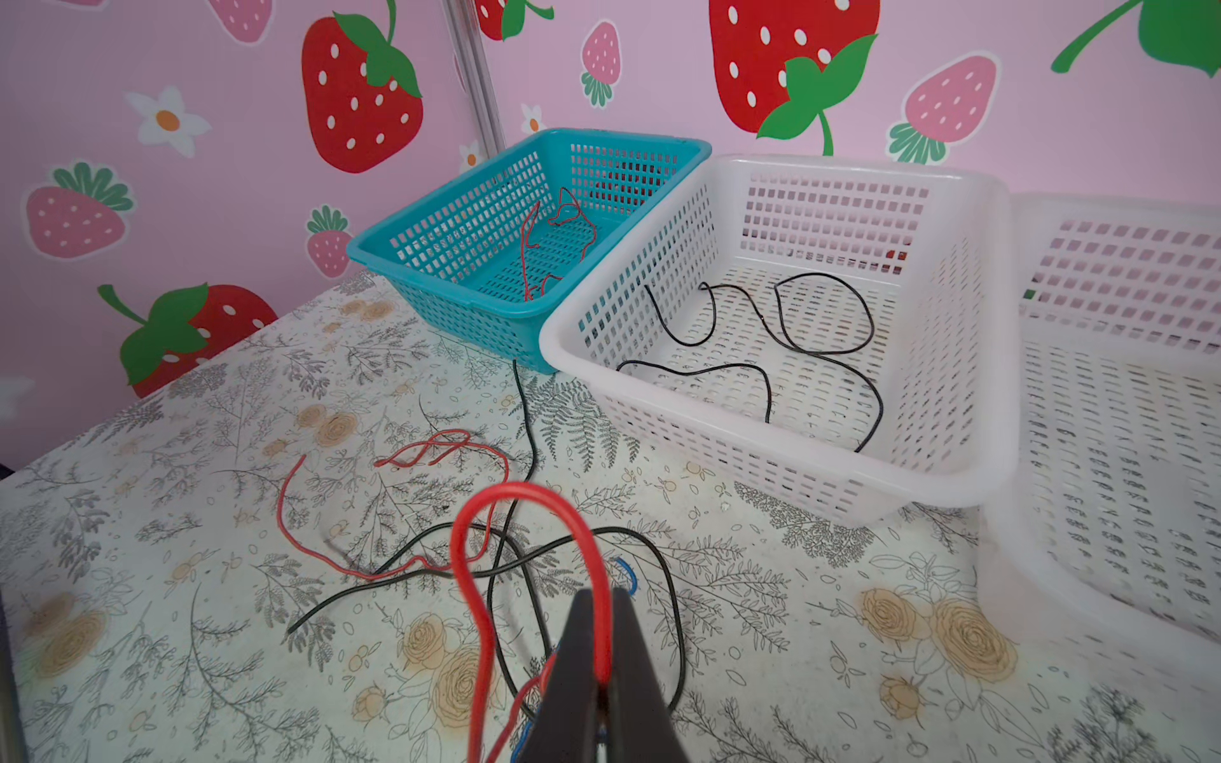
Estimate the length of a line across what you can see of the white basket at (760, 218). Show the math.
Real size ~ 27.4 cm
Edge pixels: (540, 340), (1016, 340)
Apparent size = 1016 - 540 = 476 px
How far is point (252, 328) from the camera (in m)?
0.591
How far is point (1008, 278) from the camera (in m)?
0.269
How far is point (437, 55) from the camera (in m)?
0.663
